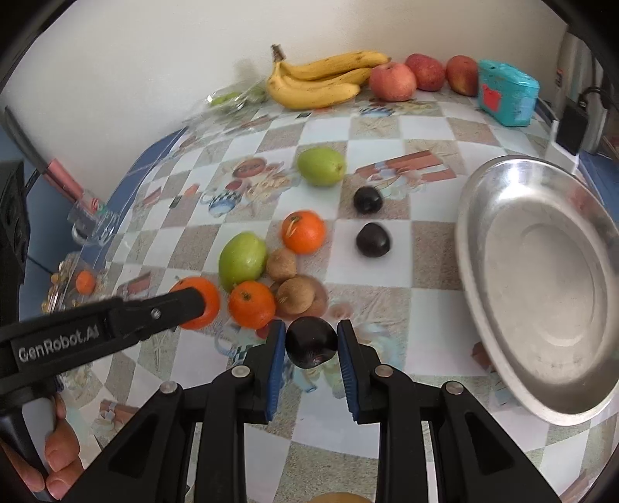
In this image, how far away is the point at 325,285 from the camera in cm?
18.2

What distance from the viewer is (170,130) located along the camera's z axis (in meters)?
0.555

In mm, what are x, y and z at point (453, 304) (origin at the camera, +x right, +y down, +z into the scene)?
(103, 27, 144)

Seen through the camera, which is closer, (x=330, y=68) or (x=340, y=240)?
(x=340, y=240)

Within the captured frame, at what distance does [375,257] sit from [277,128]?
0.890 feet

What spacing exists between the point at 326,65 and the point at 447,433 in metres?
0.464

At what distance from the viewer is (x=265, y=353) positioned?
89mm

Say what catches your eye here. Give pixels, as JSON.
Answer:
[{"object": "steel dish", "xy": [542, 279]}, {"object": "teal packet", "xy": [507, 93]}]

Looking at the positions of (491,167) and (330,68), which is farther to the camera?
(330,68)

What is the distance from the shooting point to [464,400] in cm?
5.5

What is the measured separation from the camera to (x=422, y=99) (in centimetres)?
27.0

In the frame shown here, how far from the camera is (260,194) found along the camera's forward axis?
257 mm

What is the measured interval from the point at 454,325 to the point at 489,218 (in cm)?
9.9

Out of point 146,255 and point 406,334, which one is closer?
point 406,334

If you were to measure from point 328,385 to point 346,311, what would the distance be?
54mm

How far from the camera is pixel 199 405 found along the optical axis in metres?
0.063

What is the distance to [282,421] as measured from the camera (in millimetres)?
141

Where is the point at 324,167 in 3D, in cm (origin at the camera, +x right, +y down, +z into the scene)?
(1.5, -9.0, 20.5)
